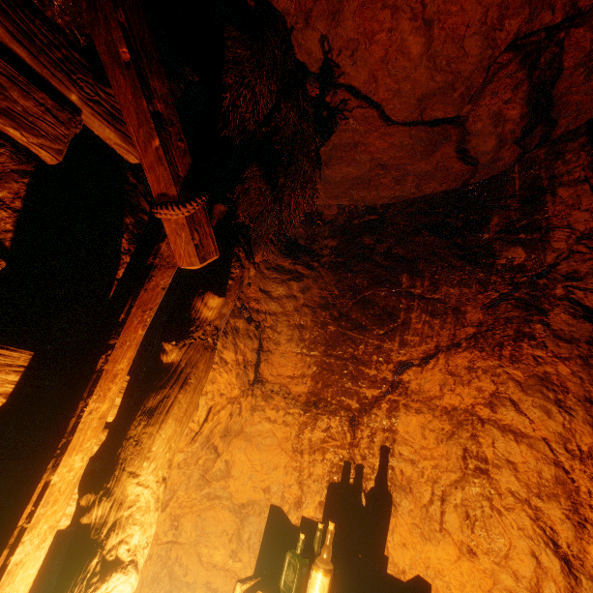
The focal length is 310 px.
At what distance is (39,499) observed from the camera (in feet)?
3.88

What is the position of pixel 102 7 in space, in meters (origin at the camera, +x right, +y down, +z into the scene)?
(-0.74, -1.10, 1.17)

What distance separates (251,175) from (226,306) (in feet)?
3.02

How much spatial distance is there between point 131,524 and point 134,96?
1922 millimetres

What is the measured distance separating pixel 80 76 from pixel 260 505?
3.35 m

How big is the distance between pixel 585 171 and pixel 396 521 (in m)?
2.91

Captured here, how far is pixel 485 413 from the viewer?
7.17 feet

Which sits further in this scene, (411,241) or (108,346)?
(411,241)

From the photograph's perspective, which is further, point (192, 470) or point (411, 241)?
point (411, 241)

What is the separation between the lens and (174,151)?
4.71 ft

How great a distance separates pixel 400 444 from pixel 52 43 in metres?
3.25

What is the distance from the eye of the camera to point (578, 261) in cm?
228

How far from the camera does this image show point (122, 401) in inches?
65.4

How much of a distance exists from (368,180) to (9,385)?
3.25 metres

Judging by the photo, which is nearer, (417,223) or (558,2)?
(558,2)

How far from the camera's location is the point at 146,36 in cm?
129

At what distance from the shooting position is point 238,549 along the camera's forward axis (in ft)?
9.15

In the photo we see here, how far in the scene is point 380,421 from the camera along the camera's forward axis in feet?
8.91

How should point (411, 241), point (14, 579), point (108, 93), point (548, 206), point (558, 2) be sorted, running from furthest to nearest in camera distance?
point (411, 241), point (548, 206), point (558, 2), point (108, 93), point (14, 579)

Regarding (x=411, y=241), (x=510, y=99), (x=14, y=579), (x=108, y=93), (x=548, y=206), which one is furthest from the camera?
(x=411, y=241)

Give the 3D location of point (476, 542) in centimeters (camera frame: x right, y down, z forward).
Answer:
(114, 155, 196)

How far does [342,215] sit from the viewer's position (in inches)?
149

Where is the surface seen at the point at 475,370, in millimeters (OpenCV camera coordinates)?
(1356, 558, 2360)
